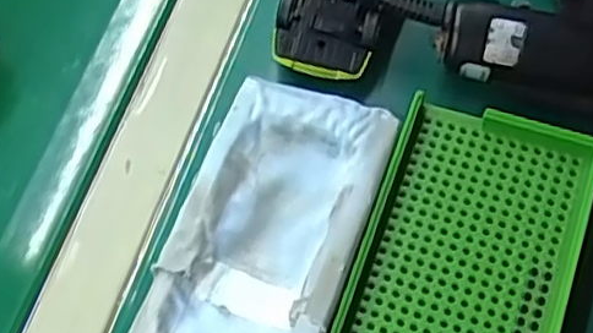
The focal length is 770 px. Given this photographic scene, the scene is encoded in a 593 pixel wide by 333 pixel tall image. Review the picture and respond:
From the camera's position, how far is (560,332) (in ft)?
1.113

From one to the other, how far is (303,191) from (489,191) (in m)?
0.088

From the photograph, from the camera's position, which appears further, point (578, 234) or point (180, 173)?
point (180, 173)

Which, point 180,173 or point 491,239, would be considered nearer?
point 491,239

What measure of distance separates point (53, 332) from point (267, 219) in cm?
11.9

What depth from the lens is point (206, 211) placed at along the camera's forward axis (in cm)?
35.6

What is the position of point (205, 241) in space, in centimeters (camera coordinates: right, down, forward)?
(-4.2, 3.5, 35.3)

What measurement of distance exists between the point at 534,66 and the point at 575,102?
2.9 centimetres

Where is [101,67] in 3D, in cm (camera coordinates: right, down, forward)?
(-11.3, -5.7, 44.4)

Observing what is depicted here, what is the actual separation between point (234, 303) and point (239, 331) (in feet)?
0.047

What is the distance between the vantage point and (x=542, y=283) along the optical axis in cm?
35.0

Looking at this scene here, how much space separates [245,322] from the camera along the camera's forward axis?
1.122ft

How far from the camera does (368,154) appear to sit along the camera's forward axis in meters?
0.364

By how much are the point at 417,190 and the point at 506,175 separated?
4.3cm

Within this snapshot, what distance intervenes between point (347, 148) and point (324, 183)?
20 mm

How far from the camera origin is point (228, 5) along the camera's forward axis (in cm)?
45.1

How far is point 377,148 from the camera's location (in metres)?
0.366

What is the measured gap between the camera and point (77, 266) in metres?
0.379

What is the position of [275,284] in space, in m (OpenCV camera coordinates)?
(-0.010, 0.055, 0.355)

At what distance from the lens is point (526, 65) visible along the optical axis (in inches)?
14.84
